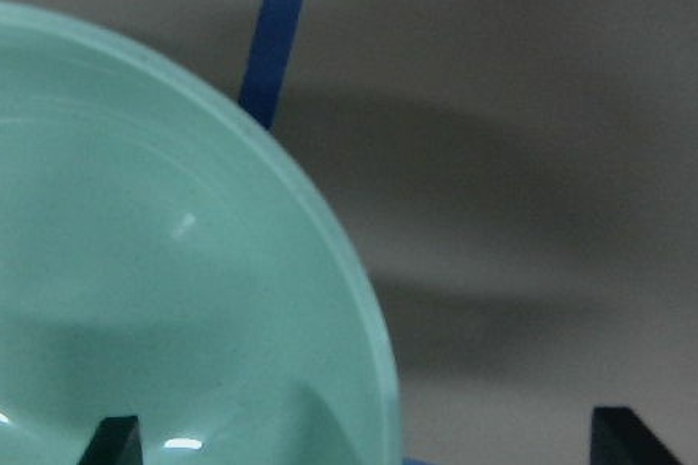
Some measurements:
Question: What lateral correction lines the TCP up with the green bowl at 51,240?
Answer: left by 0.074 meters

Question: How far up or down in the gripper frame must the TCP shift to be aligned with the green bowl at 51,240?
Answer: up by 0.037 meters

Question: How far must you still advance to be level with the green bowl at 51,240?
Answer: about 0.023 meters

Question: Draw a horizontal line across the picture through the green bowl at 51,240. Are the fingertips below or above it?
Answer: below

